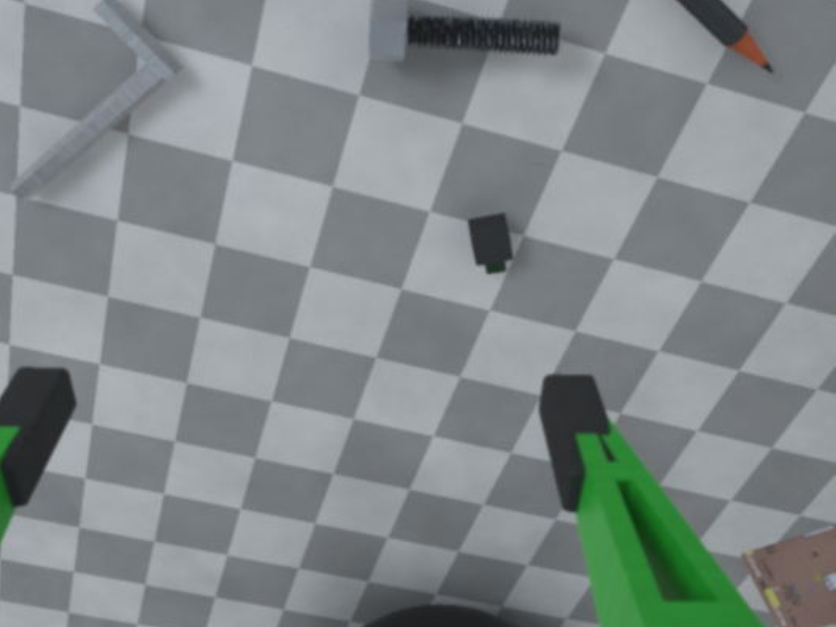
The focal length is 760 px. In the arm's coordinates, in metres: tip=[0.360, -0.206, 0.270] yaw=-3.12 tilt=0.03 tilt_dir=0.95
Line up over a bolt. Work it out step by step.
Bolt: at (456, 32)
Where the gripper would land: (360, 35)
Error right in the image ~ 0.031 m
Error up in the image ~ 0.006 m
Image right, in the arm's axes = (cos(yaw), sin(yaw)) = (cos(-3.12), sin(-3.12)) = (-1.000, -0.022)
Image up, in the arm's axes = (-sin(yaw), cos(yaw)) = (0.022, -1.000)
Move = error right * image right + error up * image up = 0.031 * (-1.000, -0.022) + 0.006 * (0.022, -1.000) = (-0.031, -0.007) m
Goal = tip + move = (0.360, -0.206) + (-0.031, -0.007) = (0.329, -0.213) m
Length of the move = sqrt((-0.031)**2 + (-0.007)**2) = 0.032 m
Lined up before moving (within 0.02 m)? 0.032 >= 0.02, so no
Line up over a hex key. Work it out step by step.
Hex key: at (110, 107)
Where the gripper would land: (360, 35)
Error right in the image ~ -0.088 m
Error up in the image ~ -0.025 m
Image right, in the arm's axes = (cos(yaw), sin(yaw)) = (cos(-3.12), sin(-3.12)) = (-1.000, -0.022)
Image up, in the arm's axes = (-sin(yaw), cos(yaw)) = (0.022, -1.000)
Move = error right * image right + error up * image up = -0.088 * (-1.000, -0.022) + (-0.025) * (0.022, -1.000) = (0.087, 0.027) m
Goal = tip + move = (0.360, -0.206) + (0.087, 0.027) = (0.447, -0.179) m
Length of the move = sqrt(0.087**2 + 0.027**2) = 0.091 m
Lined up before moving (within 0.02 m)? 0.091 >= 0.02, so no
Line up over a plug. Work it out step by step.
Plug: at (490, 242)
Where the gripper would land: (360, 35)
Error right in the image ~ 0.050 m
Error up in the image ~ -0.077 m
Image right, in the arm's axes = (cos(yaw), sin(yaw)) = (cos(-3.12), sin(-3.12)) = (-1.000, -0.022)
Image up, in the arm's axes = (-sin(yaw), cos(yaw)) = (0.022, -1.000)
Move = error right * image right + error up * image up = 0.050 * (-1.000, -0.022) + (-0.077) * (0.022, -1.000) = (-0.052, 0.076) m
Goal = tip + move = (0.360, -0.206) + (-0.052, 0.076) = (0.308, -0.130) m
Length of the move = sqrt((-0.052)**2 + 0.076**2) = 0.092 m
Lined up before moving (within 0.02 m)? 0.092 >= 0.02, so no
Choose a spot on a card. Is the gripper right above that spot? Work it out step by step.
Card: at (797, 580)
Where the gripper would land: (360, 35)
Error right in the image ~ 0.236 m
Error up in the image ~ -0.295 m
Image right, in the arm's axes = (cos(yaw), sin(yaw)) = (cos(-3.12), sin(-3.12)) = (-1.000, -0.022)
Image up, in the arm's axes = (-sin(yaw), cos(yaw)) = (0.022, -1.000)
Move = error right * image right + error up * image up = 0.236 * (-1.000, -0.022) + (-0.295) * (0.022, -1.000) = (-0.242, 0.290) m
Goal = tip + move = (0.360, -0.206) + (-0.242, 0.290) = (0.118, 0.084) m
Length of the move = sqrt((-0.242)**2 + 0.290**2) = 0.378 m
Lined up (within 0.02 m)? 0.378 >= 0.02, so no
